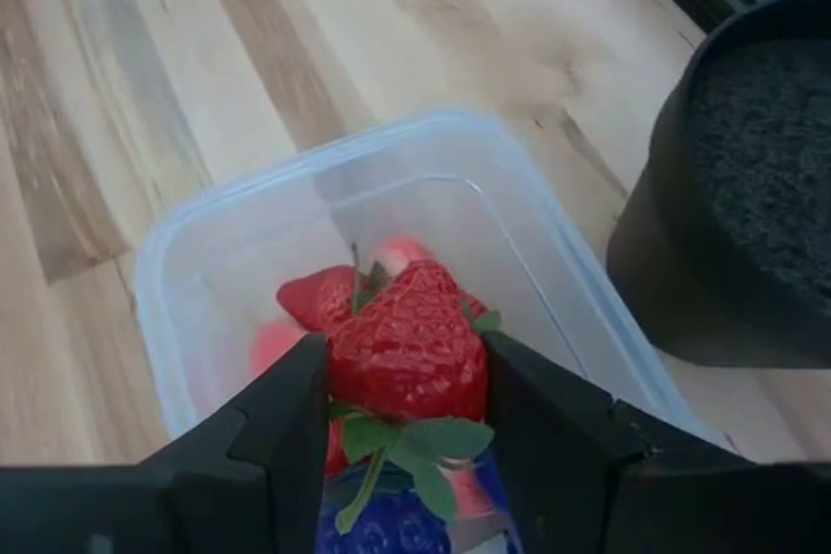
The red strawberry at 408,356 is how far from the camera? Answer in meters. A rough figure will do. around 0.09 m
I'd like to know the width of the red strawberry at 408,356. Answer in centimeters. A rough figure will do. around 3 cm
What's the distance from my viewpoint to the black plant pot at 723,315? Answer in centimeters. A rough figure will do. around 17 cm
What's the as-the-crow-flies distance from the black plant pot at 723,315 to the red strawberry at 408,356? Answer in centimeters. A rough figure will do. around 13 cm
